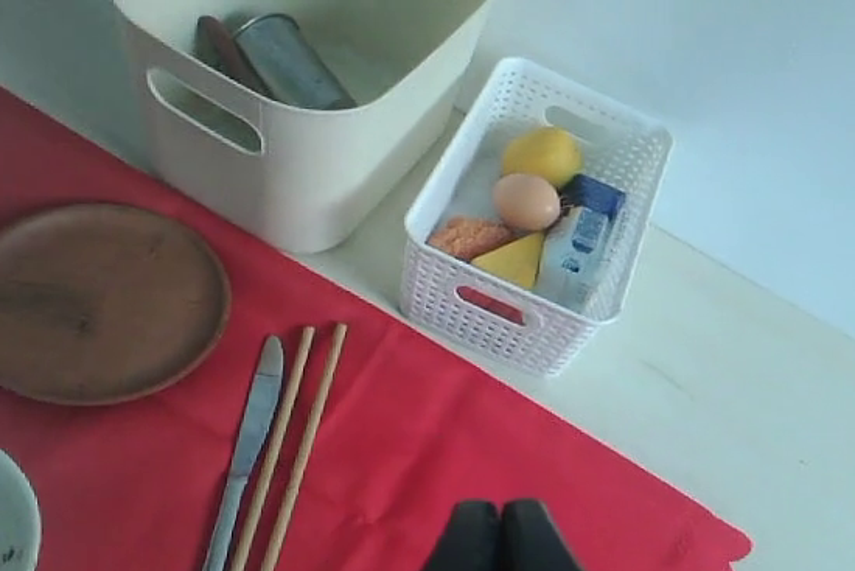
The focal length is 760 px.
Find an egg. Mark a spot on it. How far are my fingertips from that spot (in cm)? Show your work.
Where the fingertips would meet: pixel (503, 558), depth ≈ 12.0 cm
Egg: pixel (526, 201), depth ≈ 56.6 cm
Ahead = object depth − fingertip depth = 56.6 − 12.0 = 44.6 cm
Right of the fingertips ≈ 2.2 cm
Down from the fingertips ≈ -13.9 cm
Straight-line distance = √(ahead² + right² + down²) = √(44.6² + 2.2² + (-13.9)²) = 46.8 cm
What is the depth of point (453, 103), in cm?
61.6
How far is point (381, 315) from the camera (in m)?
0.519
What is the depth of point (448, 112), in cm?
61.6
